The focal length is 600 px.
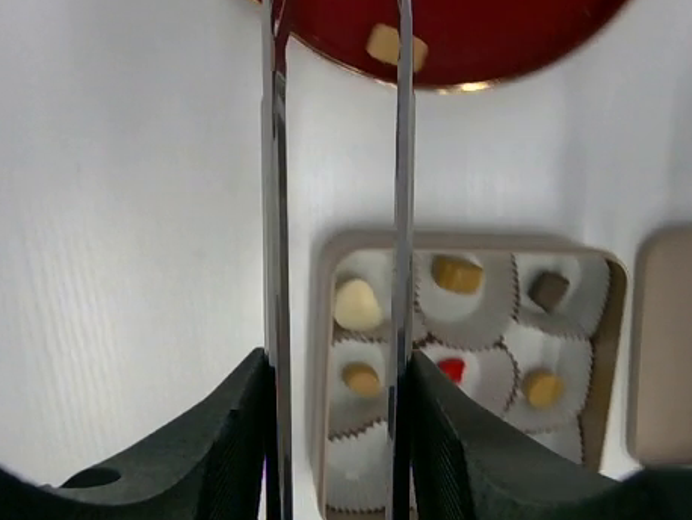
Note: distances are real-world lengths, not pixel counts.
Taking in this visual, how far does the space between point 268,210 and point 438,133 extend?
11.8cm

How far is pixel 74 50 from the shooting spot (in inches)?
13.41

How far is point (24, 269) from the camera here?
1.170 ft

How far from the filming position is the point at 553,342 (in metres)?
0.389

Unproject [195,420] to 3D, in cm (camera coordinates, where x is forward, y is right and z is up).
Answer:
(9.7, -2.5, -2.7)

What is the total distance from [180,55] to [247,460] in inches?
12.08

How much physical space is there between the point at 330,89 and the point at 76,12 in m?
0.148

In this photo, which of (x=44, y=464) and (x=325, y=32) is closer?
(x=325, y=32)

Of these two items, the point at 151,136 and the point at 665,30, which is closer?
the point at 151,136

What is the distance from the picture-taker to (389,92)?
37.1 cm

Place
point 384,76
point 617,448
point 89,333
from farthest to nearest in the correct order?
point 617,448 > point 89,333 > point 384,76

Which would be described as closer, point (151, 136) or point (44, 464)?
point (151, 136)

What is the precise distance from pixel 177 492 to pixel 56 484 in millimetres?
381

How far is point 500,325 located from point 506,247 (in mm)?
59

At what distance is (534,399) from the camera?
1.317 ft

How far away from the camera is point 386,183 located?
380 millimetres

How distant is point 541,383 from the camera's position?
400 mm

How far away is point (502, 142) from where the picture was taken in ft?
1.268

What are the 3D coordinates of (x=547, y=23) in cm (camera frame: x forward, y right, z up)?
(37.2, 12.5, 14.6)

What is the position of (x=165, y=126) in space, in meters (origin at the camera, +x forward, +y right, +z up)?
(0.355, -0.106, 0.078)

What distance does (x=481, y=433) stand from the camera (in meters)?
0.091

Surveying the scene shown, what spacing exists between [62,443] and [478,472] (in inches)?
14.82

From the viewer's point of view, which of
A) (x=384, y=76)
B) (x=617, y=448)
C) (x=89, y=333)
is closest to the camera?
(x=384, y=76)
